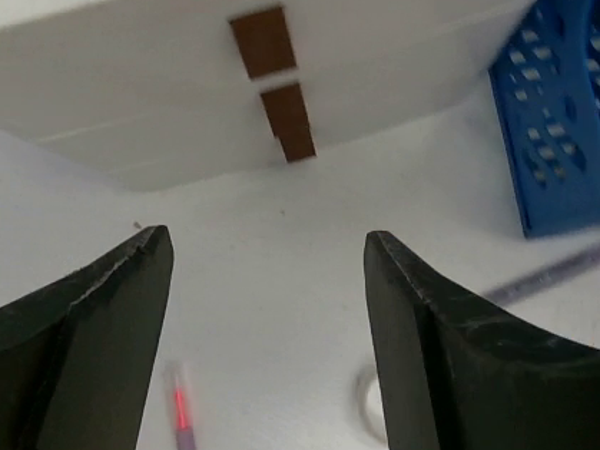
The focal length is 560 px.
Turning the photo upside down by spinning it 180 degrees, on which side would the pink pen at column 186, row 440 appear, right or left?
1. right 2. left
1
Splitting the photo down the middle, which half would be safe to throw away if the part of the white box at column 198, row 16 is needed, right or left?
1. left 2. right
2
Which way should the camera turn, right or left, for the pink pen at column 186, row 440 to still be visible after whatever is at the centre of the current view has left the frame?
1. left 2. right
1
